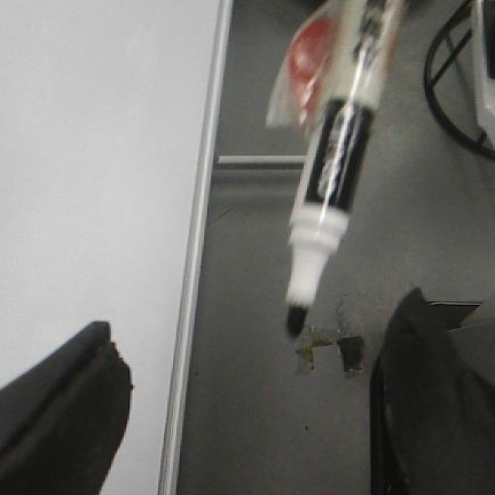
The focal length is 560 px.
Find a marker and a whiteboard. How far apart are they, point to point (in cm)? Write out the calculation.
Marker: pixel (372, 7), depth: about 15.7 cm
Whiteboard: pixel (49, 104), depth: about 40.6 cm
Offset in the image plane: about 18.2 cm
Depth offset = 40.6 - 15.7 = 24.9 cm
Straight-line distance = sqrt(offset in the image plane^2 + depth offset^2) = sqrt(18.2^2 + 24.9^2) = 30.8 cm
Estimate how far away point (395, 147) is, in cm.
120.6
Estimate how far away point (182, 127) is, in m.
0.519
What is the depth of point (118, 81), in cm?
46.5
